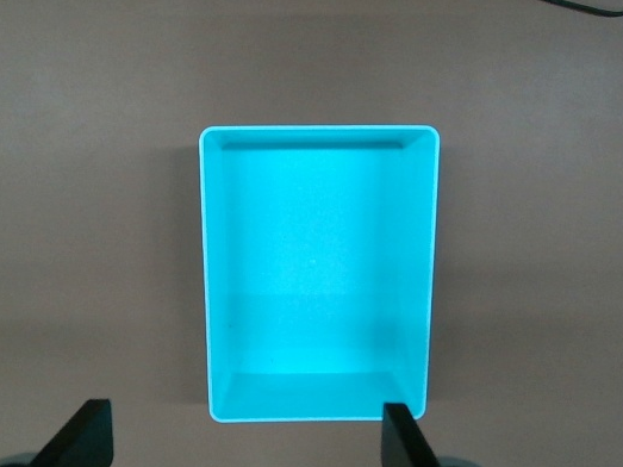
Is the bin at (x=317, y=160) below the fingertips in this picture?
no
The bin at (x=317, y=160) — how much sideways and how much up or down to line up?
0.058 metres right and 0.115 metres up
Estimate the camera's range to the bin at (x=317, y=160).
approximately 0.555 metres
